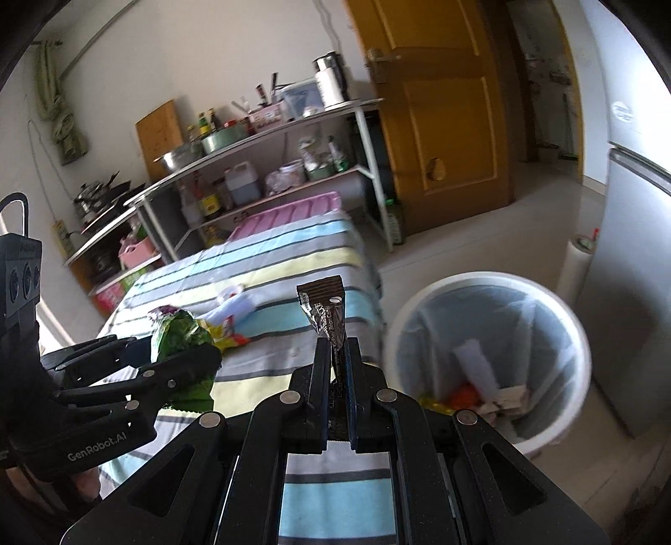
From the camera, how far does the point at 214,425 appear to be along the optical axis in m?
0.062

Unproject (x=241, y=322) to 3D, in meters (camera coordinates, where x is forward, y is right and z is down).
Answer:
(0.302, -0.113, 0.049)

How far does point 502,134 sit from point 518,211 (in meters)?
0.478

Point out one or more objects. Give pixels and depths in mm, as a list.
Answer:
- green bag [180, 336]: 134 mm
- bin [420, 302]: 309 mm
- brown coffee sachet [325, 310]: 133 mm

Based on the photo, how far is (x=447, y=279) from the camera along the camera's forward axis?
32.0cm

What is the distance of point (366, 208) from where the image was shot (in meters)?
1.490

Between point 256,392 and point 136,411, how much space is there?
0.511ft

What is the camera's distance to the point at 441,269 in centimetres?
105.3

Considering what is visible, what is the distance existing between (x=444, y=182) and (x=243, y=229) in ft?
3.411

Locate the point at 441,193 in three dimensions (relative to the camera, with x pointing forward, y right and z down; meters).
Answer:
(1.215, 0.566, -0.463)

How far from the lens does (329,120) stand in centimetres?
120.2

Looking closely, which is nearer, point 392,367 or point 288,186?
point 392,367

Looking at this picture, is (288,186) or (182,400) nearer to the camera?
(182,400)

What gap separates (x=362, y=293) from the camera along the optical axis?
11.89 inches

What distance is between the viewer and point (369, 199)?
4.612 ft

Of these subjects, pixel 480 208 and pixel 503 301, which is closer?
pixel 503 301

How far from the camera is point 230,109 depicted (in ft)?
3.559

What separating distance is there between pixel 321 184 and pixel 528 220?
1.216 meters
